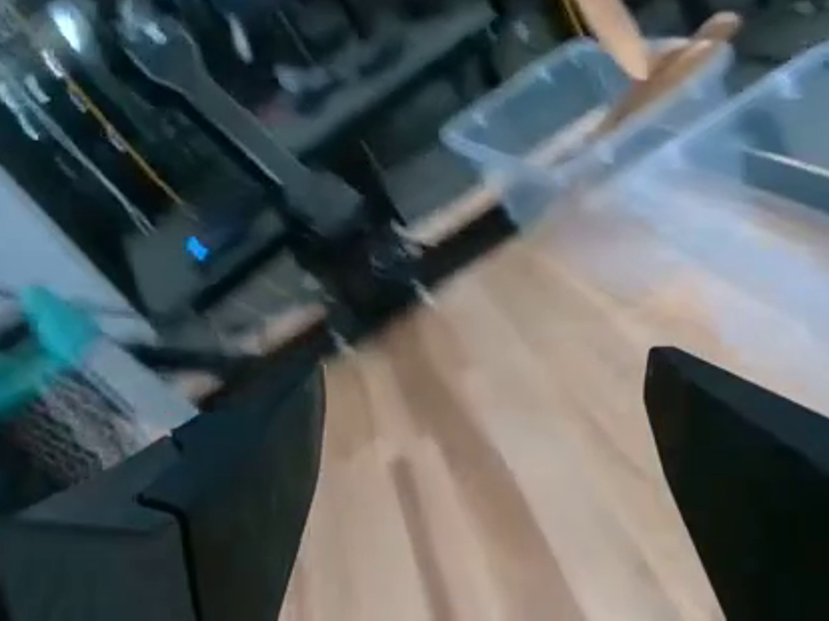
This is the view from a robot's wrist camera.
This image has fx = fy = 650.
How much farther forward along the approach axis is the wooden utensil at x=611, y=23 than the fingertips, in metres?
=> 0.382 metres.
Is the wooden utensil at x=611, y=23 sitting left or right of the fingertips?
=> Going by the photo, right.
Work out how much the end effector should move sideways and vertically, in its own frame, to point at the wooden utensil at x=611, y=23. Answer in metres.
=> It's 0.110 metres right and 0.053 metres up.
